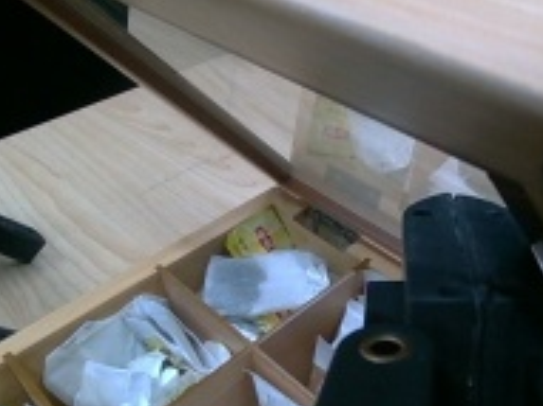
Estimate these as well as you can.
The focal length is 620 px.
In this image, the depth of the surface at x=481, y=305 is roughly 76 mm.
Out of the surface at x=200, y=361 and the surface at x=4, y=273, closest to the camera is the surface at x=200, y=361.
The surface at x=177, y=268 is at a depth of 311 mm.
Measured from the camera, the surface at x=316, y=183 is 315 mm away.
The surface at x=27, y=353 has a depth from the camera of 278 mm.
